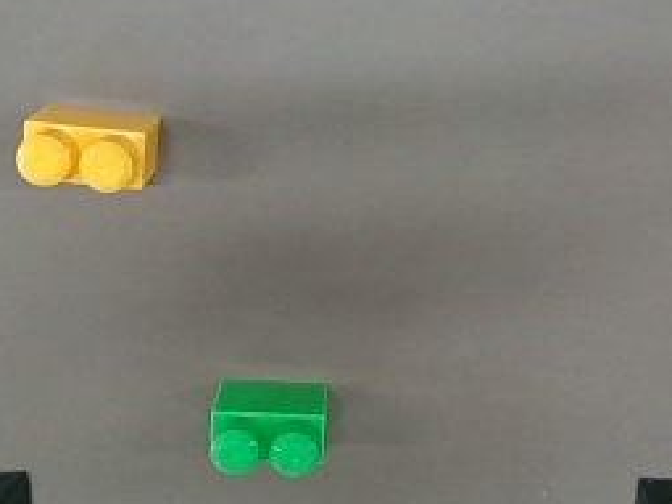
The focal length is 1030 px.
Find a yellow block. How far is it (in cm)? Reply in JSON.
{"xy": [69, 143], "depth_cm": 51.9}
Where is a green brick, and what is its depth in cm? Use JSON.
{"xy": [270, 420], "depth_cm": 56.1}
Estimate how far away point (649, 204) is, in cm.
58.1
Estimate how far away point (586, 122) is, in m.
0.569
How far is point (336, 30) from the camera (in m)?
0.552
